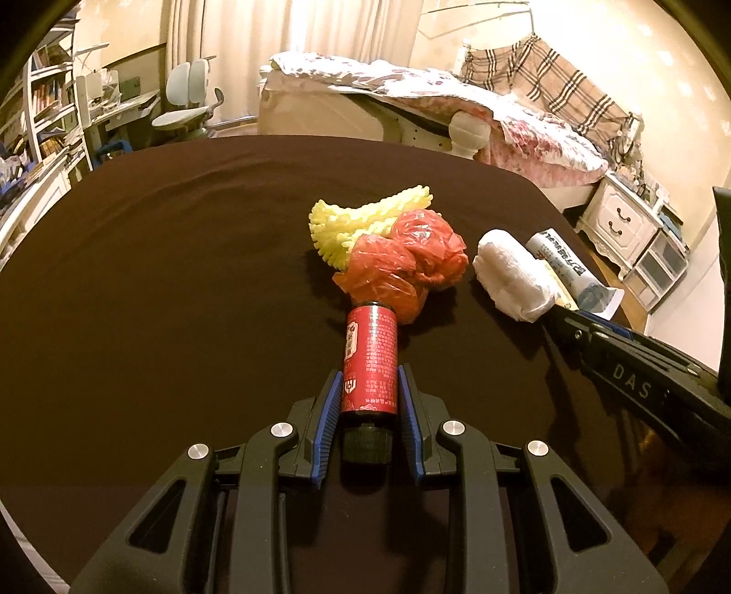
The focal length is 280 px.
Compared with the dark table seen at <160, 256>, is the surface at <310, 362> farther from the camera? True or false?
False
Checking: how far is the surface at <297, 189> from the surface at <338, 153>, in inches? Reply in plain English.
Straight line: 4 inches.
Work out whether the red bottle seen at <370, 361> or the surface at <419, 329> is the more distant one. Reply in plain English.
The more distant is the surface at <419, 329>.
